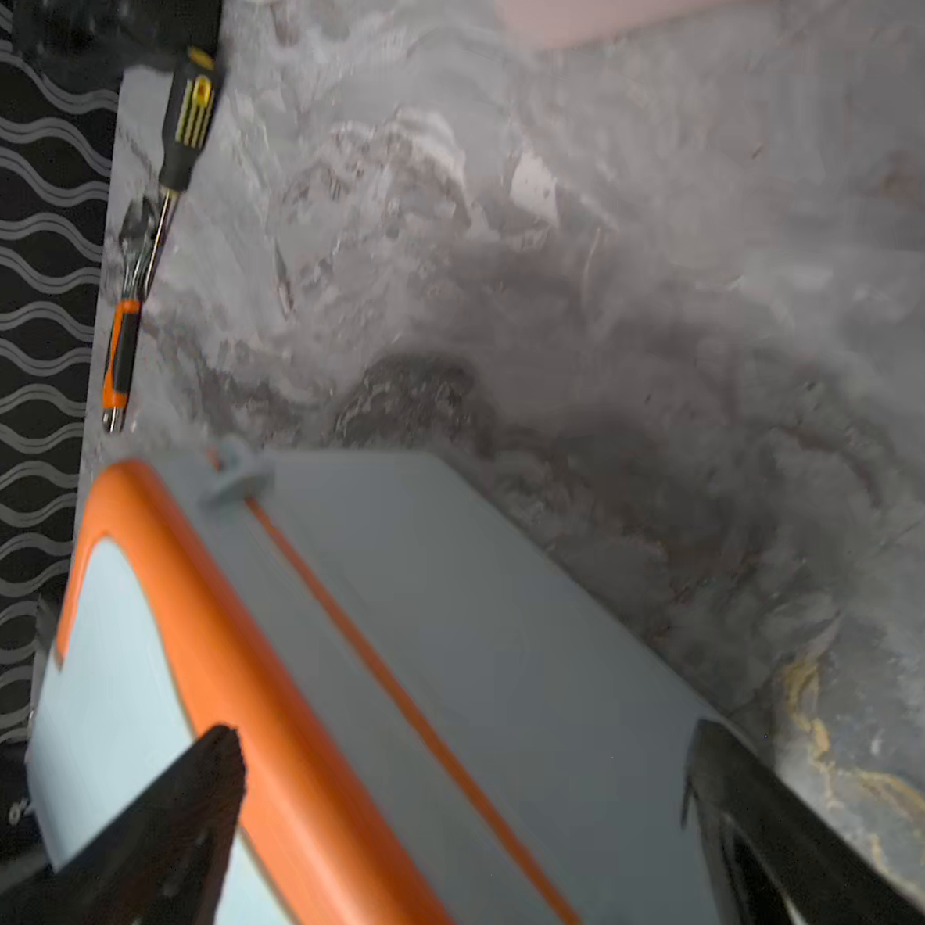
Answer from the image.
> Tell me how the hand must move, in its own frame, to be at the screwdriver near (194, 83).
Left 7.7 inches; up 5.6 inches; forward 14.6 inches.
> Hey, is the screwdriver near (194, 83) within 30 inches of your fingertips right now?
Yes.
